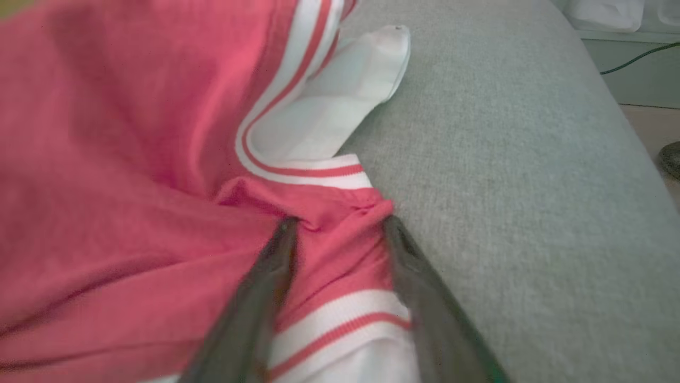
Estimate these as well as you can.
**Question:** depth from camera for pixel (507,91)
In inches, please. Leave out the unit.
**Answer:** 5.3

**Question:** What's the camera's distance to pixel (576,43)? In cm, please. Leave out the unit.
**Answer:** 16.7

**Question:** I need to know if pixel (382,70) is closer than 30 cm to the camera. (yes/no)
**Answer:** yes

